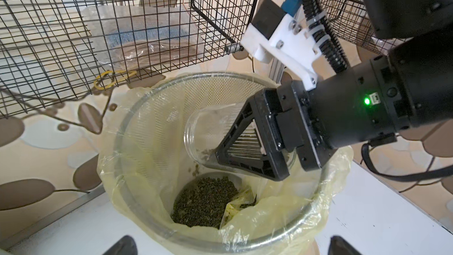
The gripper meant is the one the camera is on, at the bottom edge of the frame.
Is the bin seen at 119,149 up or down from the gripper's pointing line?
Down
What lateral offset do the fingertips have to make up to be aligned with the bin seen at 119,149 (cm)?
Left 13 centimetres
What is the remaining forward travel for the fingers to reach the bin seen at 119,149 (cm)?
13 centimetres
